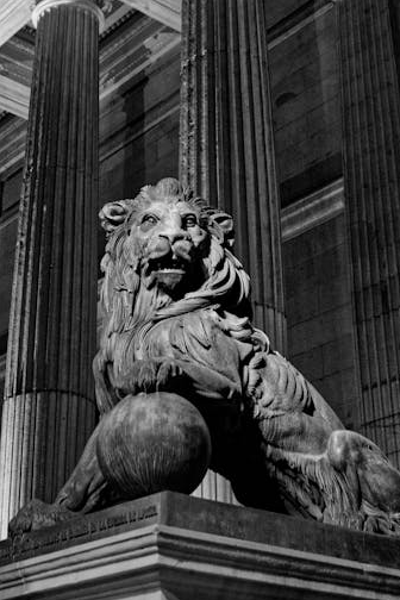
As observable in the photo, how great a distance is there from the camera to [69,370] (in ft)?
45.0

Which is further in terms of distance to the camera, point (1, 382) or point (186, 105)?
point (1, 382)

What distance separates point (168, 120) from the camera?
20.8m

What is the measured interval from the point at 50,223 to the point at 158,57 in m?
7.95

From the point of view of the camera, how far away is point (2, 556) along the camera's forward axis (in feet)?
16.0

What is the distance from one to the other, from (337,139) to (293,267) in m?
2.16

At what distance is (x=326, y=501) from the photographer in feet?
15.8

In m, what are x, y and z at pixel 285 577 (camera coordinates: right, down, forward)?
(0.33, 1.07, 4.03)

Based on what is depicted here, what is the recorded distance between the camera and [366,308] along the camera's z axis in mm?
13427

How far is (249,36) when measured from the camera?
1225cm

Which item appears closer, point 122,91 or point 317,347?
point 317,347

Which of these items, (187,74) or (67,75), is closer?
(187,74)

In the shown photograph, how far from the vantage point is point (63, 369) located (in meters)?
13.7

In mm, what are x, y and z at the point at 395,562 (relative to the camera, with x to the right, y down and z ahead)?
(862, 1154, 4601)

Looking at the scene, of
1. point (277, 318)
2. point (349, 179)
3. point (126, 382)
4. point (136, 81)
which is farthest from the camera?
point (136, 81)

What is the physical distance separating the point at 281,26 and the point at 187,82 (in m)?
6.62

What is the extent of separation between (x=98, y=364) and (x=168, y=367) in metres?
0.57

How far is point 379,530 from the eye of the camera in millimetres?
4790

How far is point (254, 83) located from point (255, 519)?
27.8 ft

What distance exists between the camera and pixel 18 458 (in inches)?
521

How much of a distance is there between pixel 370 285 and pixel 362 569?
9429 mm

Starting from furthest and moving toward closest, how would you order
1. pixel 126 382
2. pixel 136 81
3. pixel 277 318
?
pixel 136 81 → pixel 277 318 → pixel 126 382

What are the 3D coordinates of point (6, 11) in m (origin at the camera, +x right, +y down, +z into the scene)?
(-3.72, -5.55, 19.26)
